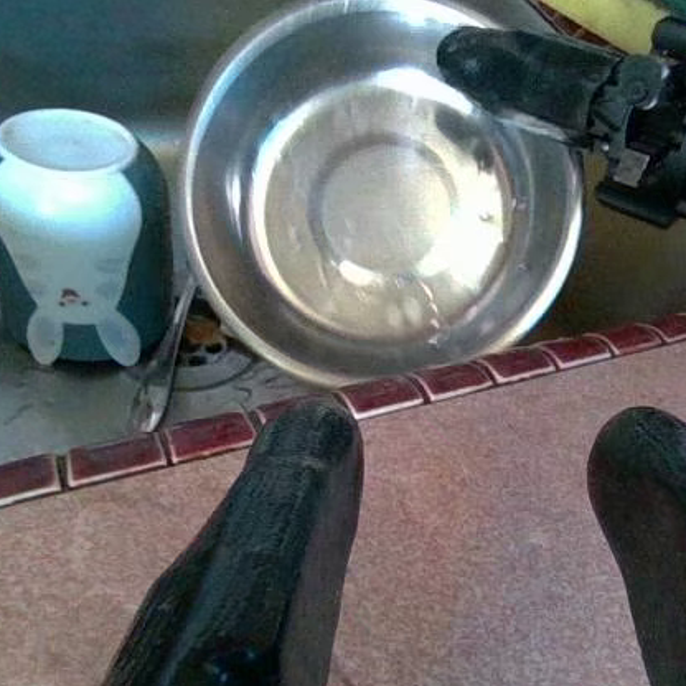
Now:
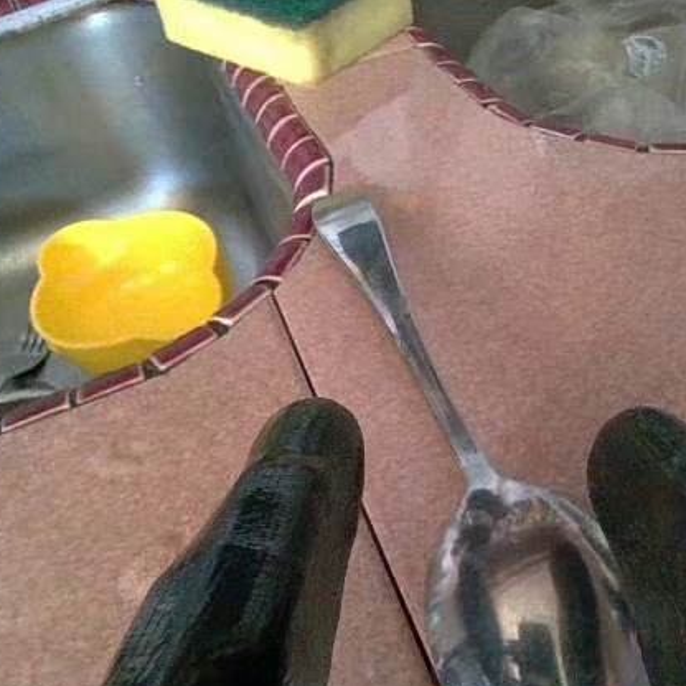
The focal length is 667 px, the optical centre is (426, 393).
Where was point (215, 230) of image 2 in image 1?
hidden
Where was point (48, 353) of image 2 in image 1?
[244, 250]
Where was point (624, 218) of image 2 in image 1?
out of view
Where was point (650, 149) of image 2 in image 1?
out of view
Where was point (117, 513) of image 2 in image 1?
out of view
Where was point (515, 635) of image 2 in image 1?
out of view
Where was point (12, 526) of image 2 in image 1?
out of view
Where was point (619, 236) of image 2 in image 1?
out of view
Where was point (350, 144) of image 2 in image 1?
out of view
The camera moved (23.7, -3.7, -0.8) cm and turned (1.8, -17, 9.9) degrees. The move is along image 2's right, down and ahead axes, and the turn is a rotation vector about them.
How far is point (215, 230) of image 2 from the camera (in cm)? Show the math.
In image 1: hidden, so can't triangulate
Depth by eye ≈ 43.7 cm
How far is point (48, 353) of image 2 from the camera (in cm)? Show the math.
In image 1: (244, 250)
Lens distortion: small
Without the rotation = (244, 250) rotated by (-1.8, 17, -9.9) degrees = (427, 292)
Parallax in x = 427 - 48 = 379 px
Pixels from centre = 427 - 426 = 1 px
Depth = (focal length × move right - pixels from centre × move ahead) / parallax = (667 × 23.7 - 1 × (-0.8)) / 379 = (15807.9 - (-0.8)) / 379 = 15808.7 / 379 = 41.7 cm
